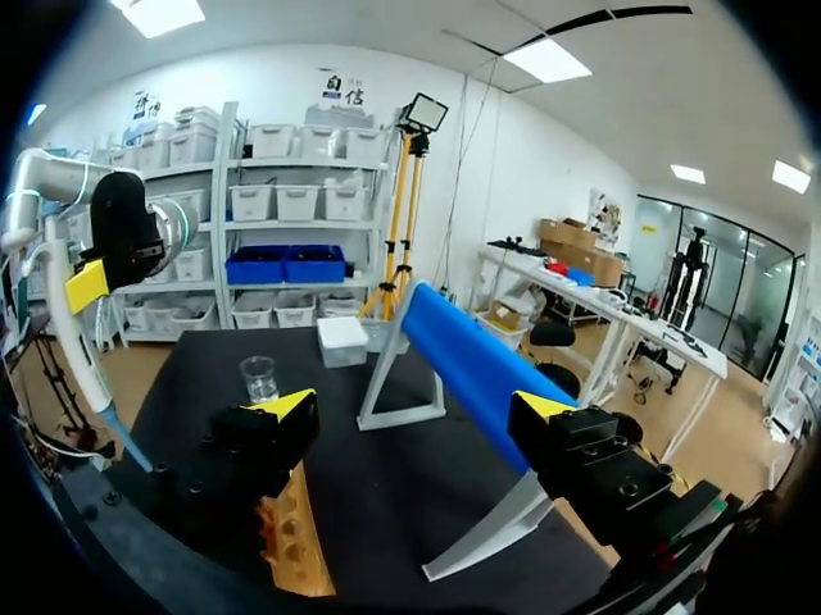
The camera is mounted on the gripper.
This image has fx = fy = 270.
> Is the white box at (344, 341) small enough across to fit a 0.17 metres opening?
yep
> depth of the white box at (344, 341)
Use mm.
587
